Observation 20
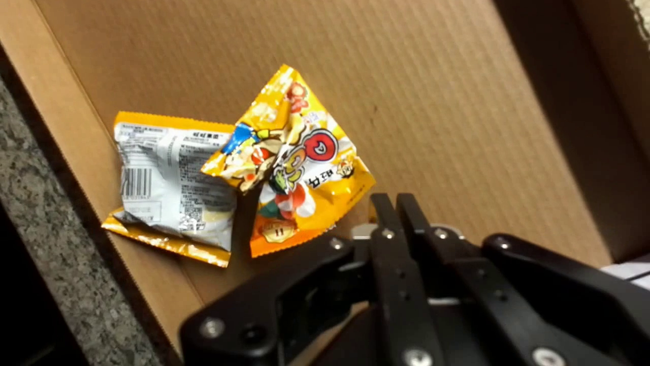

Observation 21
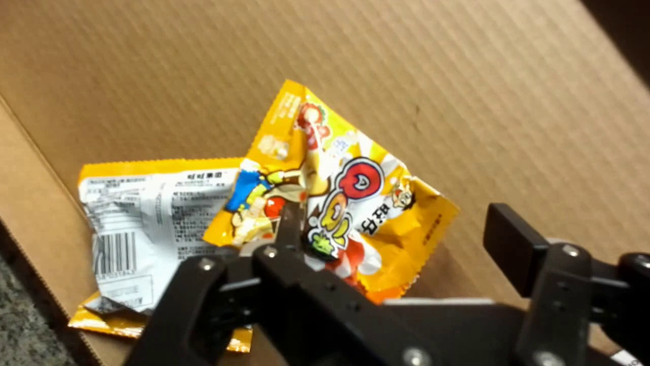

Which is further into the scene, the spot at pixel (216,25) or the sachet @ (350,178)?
The spot at pixel (216,25).

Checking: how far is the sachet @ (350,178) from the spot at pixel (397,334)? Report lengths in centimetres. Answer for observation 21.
10.4 cm.

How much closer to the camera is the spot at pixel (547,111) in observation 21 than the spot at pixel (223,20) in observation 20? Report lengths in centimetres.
7.7 cm.

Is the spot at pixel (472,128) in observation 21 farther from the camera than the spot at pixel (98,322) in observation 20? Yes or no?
No.

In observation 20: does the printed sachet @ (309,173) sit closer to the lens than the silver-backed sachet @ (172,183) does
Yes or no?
Yes.

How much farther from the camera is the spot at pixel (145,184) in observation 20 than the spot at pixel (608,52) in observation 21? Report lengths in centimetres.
8.3 cm.

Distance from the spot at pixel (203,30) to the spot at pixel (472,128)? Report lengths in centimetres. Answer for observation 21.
15.6 cm.

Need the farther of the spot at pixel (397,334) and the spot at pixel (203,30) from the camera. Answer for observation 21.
The spot at pixel (203,30).

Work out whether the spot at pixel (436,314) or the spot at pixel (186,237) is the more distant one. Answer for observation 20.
The spot at pixel (186,237).

